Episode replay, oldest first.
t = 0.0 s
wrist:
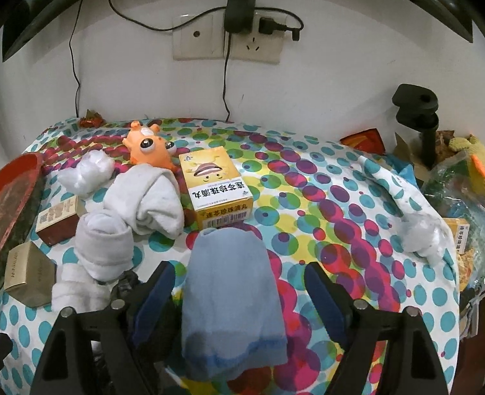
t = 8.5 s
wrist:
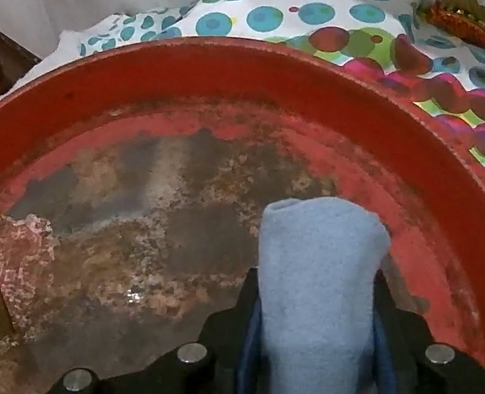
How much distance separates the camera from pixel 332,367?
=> Its depth is about 8.4cm.
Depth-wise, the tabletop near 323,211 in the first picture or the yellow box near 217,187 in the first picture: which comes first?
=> The yellow box, it seems.
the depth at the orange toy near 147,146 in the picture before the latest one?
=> Close to 19.0cm.
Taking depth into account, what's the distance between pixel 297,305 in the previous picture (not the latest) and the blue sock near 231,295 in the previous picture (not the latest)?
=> approx 6.2cm
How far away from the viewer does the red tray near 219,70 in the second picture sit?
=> It's 21.4cm away.
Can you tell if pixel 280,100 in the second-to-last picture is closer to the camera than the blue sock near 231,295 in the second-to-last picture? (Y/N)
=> N
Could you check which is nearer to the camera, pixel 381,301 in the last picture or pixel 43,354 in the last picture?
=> It's pixel 381,301 in the last picture.
